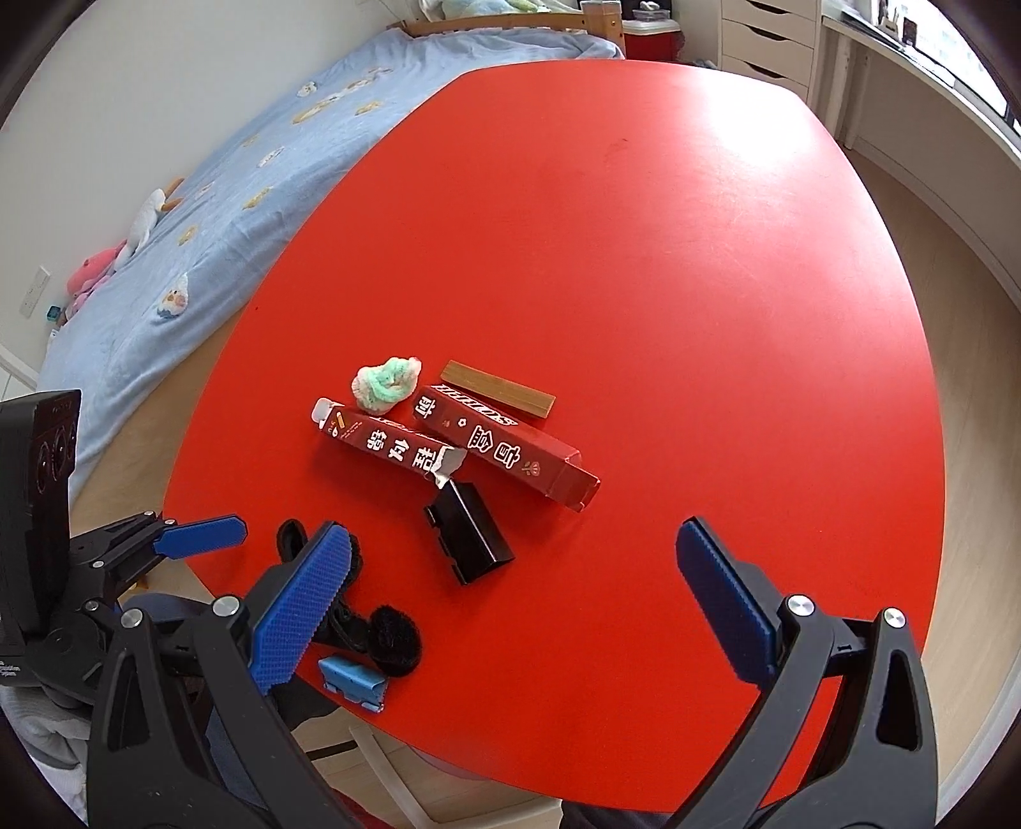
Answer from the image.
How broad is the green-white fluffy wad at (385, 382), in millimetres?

23 mm.

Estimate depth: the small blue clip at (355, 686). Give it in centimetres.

13.5 cm.

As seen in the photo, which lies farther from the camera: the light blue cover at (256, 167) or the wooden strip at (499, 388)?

The light blue cover.

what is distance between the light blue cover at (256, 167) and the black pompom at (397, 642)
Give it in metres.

1.075 m.

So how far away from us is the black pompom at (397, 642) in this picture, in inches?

5.4 in.

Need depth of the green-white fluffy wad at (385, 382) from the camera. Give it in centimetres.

19.3 cm.

